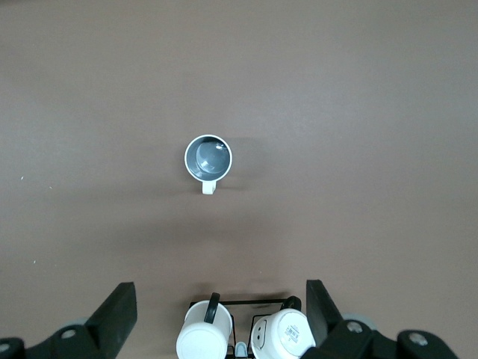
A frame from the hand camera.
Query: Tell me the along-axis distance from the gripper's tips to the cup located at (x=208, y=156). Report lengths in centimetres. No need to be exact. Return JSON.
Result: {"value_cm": 44}
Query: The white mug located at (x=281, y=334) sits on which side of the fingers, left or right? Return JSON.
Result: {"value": "right"}
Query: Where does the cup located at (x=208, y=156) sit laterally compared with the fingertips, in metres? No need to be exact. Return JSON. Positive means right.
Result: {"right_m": -0.05}
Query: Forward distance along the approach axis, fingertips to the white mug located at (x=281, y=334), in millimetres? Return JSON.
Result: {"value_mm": 281}
